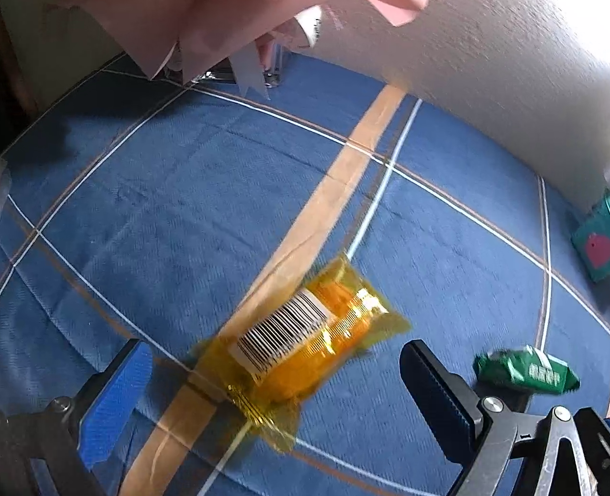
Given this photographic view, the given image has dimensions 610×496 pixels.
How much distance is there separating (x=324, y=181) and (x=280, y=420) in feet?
0.576

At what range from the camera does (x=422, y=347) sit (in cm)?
9.8

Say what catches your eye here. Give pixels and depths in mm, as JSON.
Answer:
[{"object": "orange packet", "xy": [304, 350], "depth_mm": 128}]

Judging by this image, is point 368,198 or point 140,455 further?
point 368,198

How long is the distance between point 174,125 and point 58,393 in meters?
0.255

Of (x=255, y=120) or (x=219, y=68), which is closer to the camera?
(x=255, y=120)

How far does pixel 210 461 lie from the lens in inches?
5.17

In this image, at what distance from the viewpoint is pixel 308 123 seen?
266 mm

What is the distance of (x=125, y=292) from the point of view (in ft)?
0.560

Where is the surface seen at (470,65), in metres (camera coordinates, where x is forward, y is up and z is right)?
(0.253, 0.211, 0.198)

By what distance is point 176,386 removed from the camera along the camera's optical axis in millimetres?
149

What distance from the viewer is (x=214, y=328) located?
0.170 metres

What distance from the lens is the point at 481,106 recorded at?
0.286 m

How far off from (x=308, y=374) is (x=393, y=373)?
70 mm

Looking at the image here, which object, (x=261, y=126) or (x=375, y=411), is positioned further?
(x=261, y=126)

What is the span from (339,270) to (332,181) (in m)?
0.100

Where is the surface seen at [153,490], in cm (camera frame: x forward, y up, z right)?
(11.4, -14.7, -8.7)

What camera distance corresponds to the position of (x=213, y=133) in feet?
0.810
